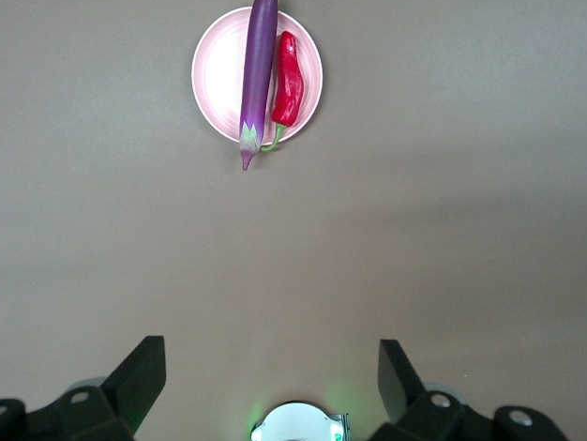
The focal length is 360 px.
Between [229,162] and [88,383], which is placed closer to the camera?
[229,162]

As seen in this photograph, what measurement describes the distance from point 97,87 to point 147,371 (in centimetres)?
58.2

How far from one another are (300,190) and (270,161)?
0.069 metres

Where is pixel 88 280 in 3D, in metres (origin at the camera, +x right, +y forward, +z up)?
(-0.374, 0.661, -0.109)

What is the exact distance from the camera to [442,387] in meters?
0.701

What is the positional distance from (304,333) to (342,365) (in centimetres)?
10.1

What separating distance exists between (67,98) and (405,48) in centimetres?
54.2

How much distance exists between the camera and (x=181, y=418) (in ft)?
2.394

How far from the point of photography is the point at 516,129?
0.583m

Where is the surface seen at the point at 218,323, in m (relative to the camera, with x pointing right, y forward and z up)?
(-0.139, 0.677, -0.192)

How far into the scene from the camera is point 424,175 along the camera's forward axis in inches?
23.73

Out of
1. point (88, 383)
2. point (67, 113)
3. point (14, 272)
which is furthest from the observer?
point (88, 383)

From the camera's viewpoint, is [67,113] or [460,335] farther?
[460,335]

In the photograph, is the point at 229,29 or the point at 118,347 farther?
the point at 118,347

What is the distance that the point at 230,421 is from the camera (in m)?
0.730

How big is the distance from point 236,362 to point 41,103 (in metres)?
0.561

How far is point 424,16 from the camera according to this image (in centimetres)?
54.6

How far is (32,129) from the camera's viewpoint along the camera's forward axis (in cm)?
59.7

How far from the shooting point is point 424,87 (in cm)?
57.0

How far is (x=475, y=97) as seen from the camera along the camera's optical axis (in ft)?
1.876

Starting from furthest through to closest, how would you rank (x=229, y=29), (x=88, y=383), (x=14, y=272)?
(x=88, y=383) → (x=14, y=272) → (x=229, y=29)

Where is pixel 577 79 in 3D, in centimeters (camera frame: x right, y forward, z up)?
(44.4, 56.4, 22.1)

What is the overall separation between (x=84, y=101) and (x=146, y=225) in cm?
22.2
